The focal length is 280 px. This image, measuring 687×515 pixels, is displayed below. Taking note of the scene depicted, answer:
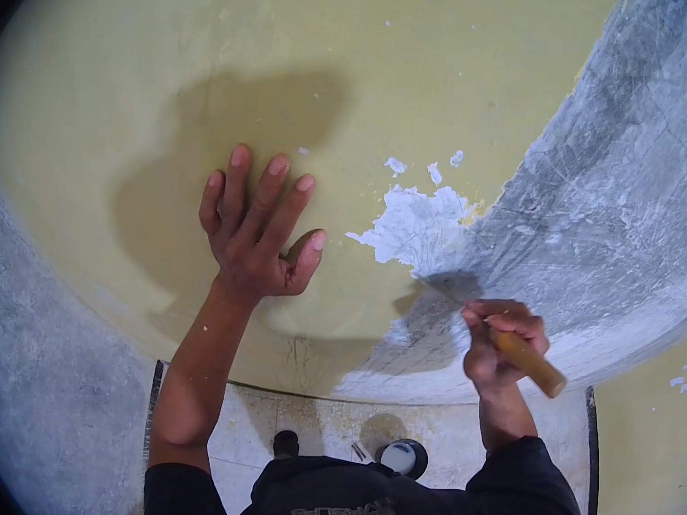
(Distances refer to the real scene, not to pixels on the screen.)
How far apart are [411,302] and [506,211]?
0.578 feet

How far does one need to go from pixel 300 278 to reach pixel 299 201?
3.29 inches

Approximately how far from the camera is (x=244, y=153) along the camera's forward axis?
17.7 cm

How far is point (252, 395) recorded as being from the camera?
49.00 inches

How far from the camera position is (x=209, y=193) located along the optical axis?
20.3 cm

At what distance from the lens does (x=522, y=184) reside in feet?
0.57

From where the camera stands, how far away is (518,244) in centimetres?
23.0

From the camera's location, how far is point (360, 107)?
148 mm

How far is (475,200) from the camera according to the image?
195 millimetres

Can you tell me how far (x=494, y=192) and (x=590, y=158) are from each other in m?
0.09

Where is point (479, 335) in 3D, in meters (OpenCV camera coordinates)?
(0.121, 0.071, 0.223)

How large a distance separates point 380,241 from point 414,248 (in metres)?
0.03

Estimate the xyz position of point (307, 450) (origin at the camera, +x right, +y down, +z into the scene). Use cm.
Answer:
(-20.0, 94.9, 113.0)

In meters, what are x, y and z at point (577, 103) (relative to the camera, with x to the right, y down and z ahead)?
(0.147, -0.100, 0.109)

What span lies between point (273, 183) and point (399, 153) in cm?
9.0

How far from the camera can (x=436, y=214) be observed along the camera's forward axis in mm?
215

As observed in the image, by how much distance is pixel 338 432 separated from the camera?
47.72 inches

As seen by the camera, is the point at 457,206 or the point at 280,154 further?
the point at 457,206

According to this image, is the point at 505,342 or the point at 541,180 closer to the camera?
the point at 541,180

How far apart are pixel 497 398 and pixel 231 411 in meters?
1.34
